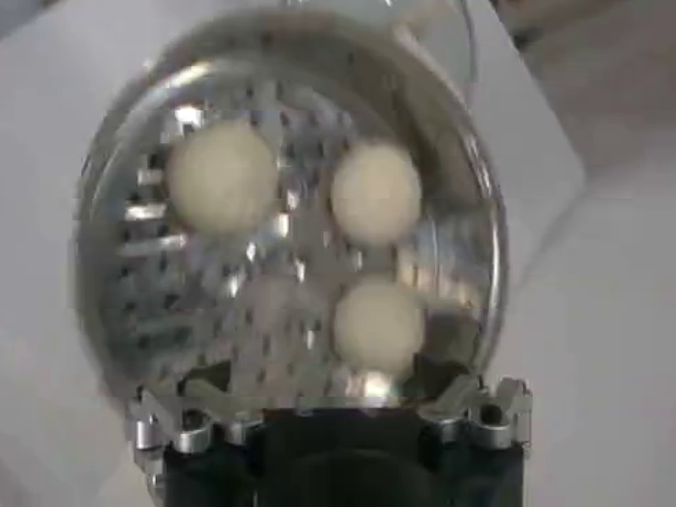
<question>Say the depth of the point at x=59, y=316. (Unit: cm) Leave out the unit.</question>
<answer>38.1</answer>
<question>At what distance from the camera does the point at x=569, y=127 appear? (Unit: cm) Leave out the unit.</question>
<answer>78.4</answer>
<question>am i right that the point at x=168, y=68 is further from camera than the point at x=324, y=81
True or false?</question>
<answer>false</answer>
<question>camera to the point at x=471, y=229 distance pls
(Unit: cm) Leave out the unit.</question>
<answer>36.1</answer>
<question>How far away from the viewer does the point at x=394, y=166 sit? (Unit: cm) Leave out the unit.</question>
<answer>32.9</answer>
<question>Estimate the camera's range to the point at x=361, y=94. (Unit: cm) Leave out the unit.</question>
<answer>35.4</answer>
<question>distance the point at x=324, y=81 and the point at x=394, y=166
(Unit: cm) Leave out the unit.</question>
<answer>8.8</answer>
